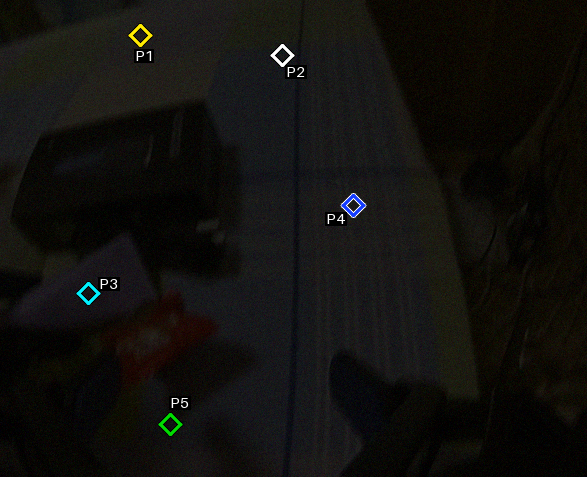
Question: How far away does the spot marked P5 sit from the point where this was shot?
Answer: The camera is 7.8 inches from the spot marked P5.

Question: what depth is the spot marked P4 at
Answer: I'd estimate 10.8 inches.

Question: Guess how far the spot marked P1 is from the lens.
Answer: 17.6 inches or so.

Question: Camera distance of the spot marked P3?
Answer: 8.9 inches.

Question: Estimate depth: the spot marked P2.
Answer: Approximately 15.2 inches.

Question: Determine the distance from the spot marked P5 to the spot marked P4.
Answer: It comes to 6.4 inches.

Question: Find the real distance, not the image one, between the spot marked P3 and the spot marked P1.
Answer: Close to 13.6 inches.

